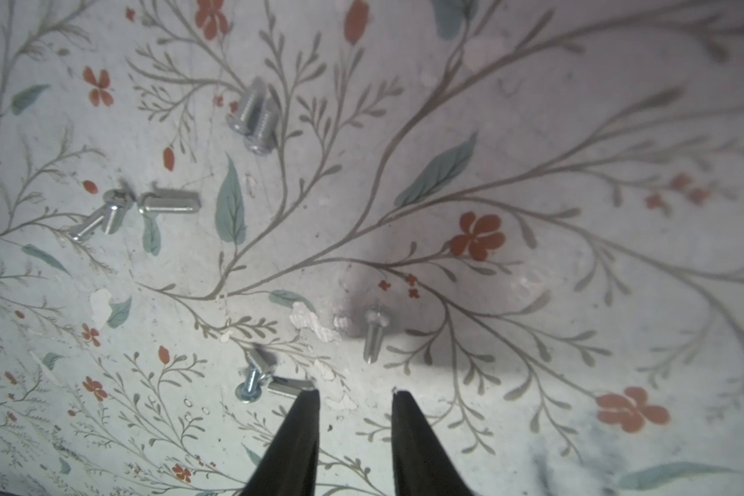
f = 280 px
Vertical TCP aim correction toward the screw near (x=252, y=97) (wrist cam): up
required lateral move for the screw near (x=252, y=97): left
